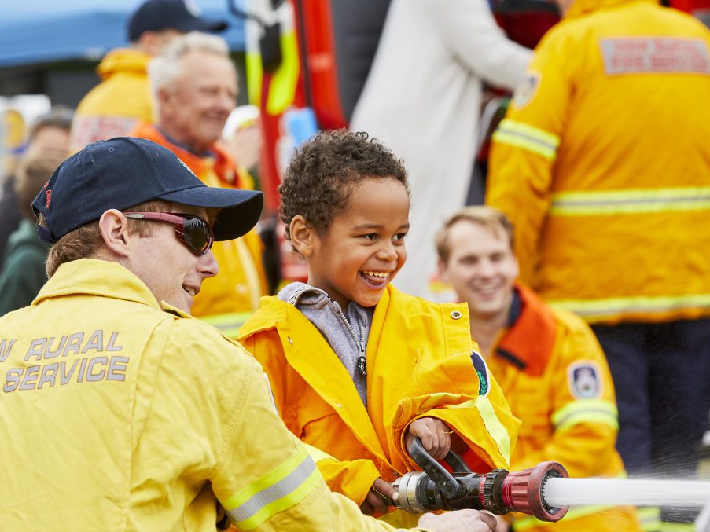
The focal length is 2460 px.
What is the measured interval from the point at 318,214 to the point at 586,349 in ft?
7.44

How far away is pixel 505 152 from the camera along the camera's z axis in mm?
8298

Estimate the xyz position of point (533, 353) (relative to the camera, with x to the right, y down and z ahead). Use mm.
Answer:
(514, 251, 7075)

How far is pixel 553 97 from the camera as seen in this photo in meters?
8.23

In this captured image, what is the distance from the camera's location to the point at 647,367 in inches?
320

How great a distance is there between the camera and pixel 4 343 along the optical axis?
3949 millimetres

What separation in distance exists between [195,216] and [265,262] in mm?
7652

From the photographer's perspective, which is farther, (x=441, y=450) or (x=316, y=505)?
(x=441, y=450)

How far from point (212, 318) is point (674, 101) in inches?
67.4

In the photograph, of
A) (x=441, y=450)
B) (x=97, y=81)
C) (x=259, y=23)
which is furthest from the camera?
(x=97, y=81)

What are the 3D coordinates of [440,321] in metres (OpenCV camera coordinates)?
(0.17, 0.11, 4.97)

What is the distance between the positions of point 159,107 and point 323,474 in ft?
13.5

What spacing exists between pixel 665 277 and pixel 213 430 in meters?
4.55

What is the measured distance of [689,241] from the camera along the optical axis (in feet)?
26.9

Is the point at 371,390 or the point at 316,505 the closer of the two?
the point at 316,505

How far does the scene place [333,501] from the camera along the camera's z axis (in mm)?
3930

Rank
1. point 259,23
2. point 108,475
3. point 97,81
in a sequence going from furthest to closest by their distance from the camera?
point 97,81 > point 259,23 > point 108,475

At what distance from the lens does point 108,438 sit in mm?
3678

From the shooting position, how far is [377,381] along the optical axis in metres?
4.81

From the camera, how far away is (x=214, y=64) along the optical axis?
27.8 ft

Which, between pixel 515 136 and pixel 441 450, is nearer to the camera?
pixel 441 450

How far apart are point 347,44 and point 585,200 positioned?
9.51 feet

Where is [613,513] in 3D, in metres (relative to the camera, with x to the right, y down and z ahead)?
(0.74, 0.71, 7.00)
